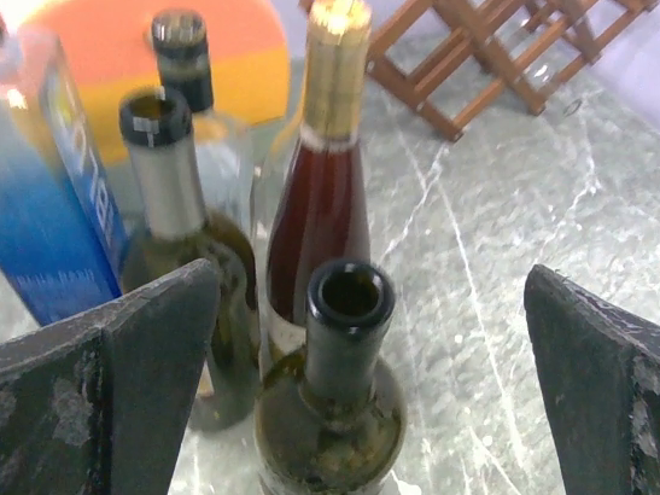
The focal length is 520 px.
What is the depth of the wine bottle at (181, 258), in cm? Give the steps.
Actual size ≈ 5.7 cm
Endpoints: (120, 279), (227, 244)
Apparent size = sqrt((227 - 120)^2 + (279 - 244)^2) = 113 px
Distance from the camera = focal length * actual size / apparent size = 520 * 5.7 / 113 = 26.2 cm
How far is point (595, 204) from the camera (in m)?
0.652
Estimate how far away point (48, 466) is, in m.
0.074
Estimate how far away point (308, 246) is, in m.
0.315
